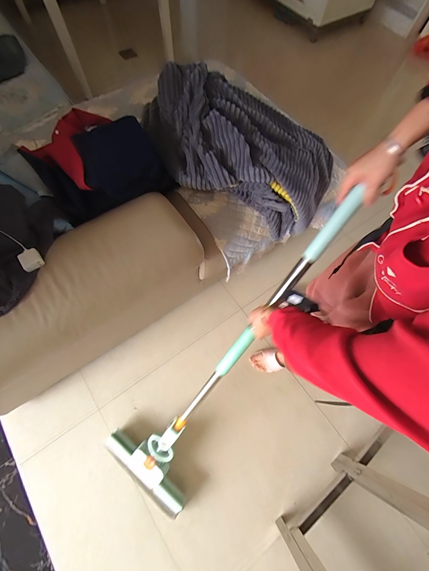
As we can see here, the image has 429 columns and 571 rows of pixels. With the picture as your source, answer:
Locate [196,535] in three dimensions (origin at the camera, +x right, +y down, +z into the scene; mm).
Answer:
(-67, 954, 931)

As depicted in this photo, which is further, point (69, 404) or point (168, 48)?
point (168, 48)

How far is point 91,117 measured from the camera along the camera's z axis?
837 mm

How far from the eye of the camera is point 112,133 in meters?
0.827

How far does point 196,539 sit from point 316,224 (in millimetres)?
1511

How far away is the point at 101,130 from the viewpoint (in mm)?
808

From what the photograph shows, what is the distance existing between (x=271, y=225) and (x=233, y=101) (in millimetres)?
483

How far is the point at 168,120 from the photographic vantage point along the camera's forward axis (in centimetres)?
92.8

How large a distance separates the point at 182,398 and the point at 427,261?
43.68 inches

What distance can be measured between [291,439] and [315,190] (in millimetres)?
1101

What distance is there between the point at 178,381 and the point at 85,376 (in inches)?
16.69

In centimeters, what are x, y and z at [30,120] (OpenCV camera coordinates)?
(-91.9, -82.5, 121.9)

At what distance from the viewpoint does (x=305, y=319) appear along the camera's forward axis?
40.1 centimetres

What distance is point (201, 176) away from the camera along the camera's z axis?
92.6 centimetres

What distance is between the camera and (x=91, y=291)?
726 mm

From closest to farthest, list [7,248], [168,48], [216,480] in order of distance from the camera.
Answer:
1. [7,248]
2. [216,480]
3. [168,48]

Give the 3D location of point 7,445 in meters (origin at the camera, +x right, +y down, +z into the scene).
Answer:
(-0.868, 0.671, 1.027)

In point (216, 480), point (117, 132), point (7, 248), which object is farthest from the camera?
point (216, 480)

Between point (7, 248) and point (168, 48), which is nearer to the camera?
point (7, 248)

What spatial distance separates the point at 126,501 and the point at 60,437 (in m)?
0.380

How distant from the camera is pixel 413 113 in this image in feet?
1.162

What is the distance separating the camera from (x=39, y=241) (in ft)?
2.648

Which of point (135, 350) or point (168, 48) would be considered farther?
point (168, 48)
